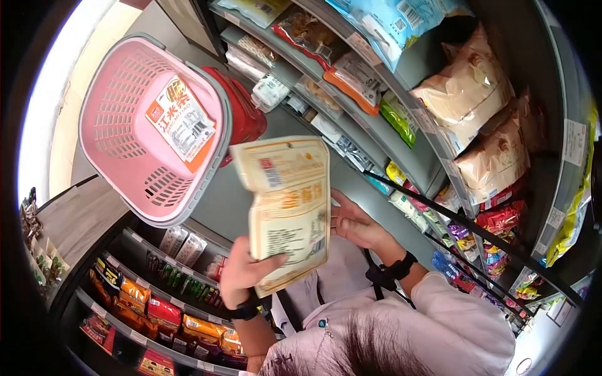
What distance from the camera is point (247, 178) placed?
212 mm

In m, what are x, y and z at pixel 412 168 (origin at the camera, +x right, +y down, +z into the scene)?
(0.331, -0.052, 0.576)

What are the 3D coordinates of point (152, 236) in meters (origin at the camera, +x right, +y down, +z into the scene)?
(-0.923, 0.302, 0.796)

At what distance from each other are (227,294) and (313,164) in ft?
0.76

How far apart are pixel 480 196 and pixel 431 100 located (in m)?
0.27

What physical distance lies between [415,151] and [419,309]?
48.9 centimetres

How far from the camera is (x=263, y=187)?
0.22 m

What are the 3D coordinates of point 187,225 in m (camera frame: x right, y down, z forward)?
(-0.683, 0.222, 0.872)

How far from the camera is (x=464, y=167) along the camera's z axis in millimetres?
294

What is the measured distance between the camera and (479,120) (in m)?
0.21

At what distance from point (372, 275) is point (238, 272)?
0.838ft

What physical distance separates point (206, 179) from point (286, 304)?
0.35 metres

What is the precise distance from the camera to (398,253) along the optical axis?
305 millimetres

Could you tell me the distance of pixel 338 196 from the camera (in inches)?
13.17

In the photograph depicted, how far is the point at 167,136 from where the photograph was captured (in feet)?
1.46

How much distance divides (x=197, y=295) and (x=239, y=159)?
0.88 m

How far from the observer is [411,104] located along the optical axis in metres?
0.25

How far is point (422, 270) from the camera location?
0.961ft
